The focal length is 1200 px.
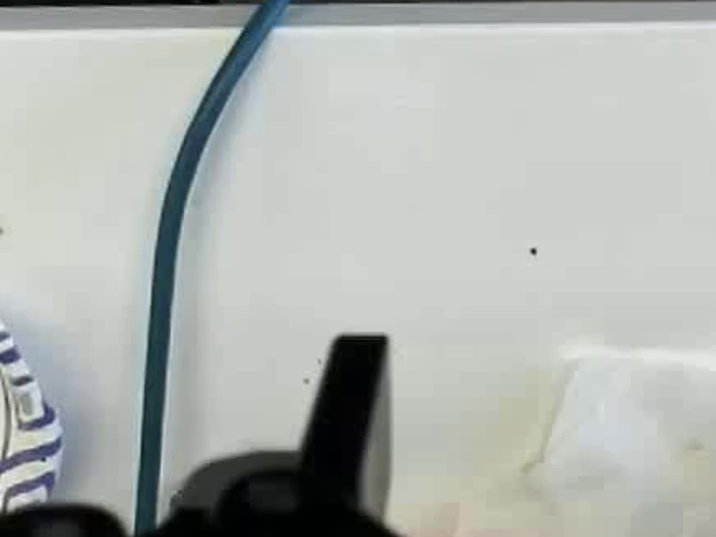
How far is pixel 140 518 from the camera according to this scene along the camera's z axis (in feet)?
1.724

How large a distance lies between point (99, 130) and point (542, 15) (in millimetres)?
180

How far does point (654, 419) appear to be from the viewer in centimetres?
54.6

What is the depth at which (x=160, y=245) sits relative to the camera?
48.8 centimetres

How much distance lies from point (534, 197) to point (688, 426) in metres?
0.139

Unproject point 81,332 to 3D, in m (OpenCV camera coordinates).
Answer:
(-0.112, 0.026, 0.507)

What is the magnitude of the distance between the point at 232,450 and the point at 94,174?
0.445 feet

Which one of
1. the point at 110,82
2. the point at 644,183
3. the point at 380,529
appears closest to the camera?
the point at 380,529

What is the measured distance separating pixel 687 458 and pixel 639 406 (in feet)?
0.128

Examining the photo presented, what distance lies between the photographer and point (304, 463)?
4.87 inches

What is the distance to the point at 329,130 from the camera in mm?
482

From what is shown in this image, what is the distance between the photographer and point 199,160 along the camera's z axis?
1.559 feet

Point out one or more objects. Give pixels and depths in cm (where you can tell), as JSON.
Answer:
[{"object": "blue cable", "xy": [168, 288]}, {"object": "napkin", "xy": [680, 468], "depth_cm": 55.7}]

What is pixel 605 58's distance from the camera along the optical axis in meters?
0.479

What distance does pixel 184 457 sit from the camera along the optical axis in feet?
1.752

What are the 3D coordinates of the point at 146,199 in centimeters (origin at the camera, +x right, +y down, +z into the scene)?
(-8.2, -2.7, 48.6)

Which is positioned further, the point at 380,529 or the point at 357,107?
the point at 357,107

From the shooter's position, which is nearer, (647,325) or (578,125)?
(578,125)
